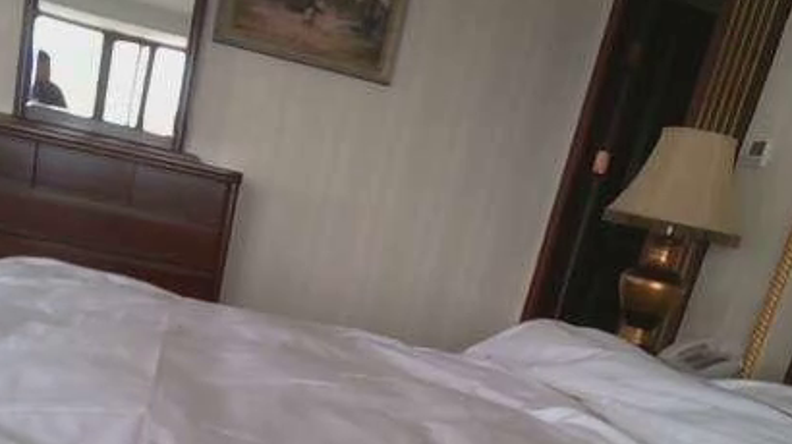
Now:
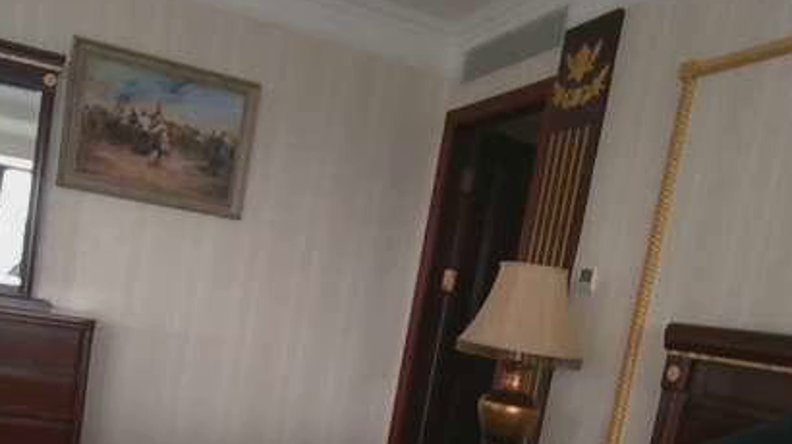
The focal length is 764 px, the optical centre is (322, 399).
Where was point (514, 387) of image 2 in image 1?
[662, 262]
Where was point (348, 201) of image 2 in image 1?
[503, 70]
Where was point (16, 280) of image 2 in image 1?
[169, 133]
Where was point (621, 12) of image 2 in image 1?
out of view
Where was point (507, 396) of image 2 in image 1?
[652, 272]
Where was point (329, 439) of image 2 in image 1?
[459, 318]
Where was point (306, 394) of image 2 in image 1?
[440, 271]
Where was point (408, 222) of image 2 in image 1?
[565, 97]
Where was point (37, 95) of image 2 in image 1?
out of view
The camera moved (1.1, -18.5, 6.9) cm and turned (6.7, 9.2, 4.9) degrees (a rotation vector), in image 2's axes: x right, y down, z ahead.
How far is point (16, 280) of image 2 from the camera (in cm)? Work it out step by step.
Match in image 1: (169, 133)
Lens distortion: small
Corrected for the turn = (169, 133) rotated by (-6.7, -9.2, -4.9) degrees = (24, 239)
Shift in y = 239 - 280 = -41 px
Pixels from centre = 239 - 399 = -160 px
Depth = (focal length · move down - pixels from centre · move ahead) / shift = (764 · (-18.5) - (-160) · 6.9) / (-41) = (-14134 - (-1104)) / (-41) = -13030 / (-41) = 317.8 cm
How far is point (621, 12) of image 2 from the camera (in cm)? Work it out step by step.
Match in image 1: out of view, so can't triangulate
Estimated depth ≈ 263.2 cm
